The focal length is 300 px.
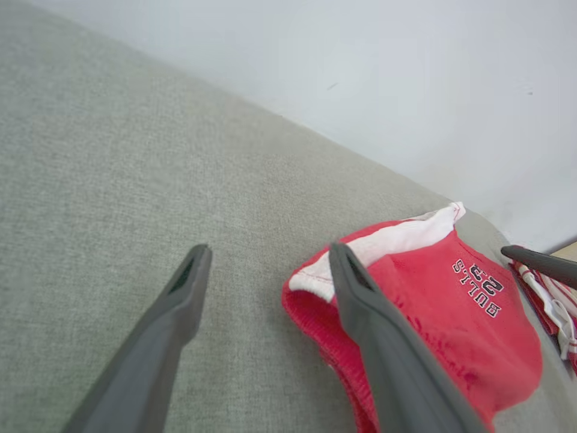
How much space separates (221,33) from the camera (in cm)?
41.6

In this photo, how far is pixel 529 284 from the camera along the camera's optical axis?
1.341 ft

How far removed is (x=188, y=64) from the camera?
438 millimetres

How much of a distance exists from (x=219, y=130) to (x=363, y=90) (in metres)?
0.397

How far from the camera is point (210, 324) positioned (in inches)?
5.16

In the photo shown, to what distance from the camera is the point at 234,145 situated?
0.739 ft

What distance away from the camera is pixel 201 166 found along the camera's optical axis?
18.9cm

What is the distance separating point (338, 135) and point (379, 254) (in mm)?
431

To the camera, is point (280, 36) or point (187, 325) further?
point (280, 36)

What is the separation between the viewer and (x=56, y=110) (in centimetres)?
15.3

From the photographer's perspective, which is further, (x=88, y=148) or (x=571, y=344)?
(x=571, y=344)

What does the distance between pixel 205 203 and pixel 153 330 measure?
112 mm

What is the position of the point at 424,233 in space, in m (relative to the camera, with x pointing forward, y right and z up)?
(0.264, 0.115, -0.014)

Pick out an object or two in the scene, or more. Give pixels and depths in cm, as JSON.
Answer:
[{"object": "garment", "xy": [437, 312], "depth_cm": 22.1}]

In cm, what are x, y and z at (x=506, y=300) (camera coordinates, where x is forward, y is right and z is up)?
(29.6, 20.7, -8.0)

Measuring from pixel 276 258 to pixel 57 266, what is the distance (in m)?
0.108

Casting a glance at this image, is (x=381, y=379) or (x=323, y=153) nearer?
(x=381, y=379)

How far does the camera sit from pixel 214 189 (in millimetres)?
182
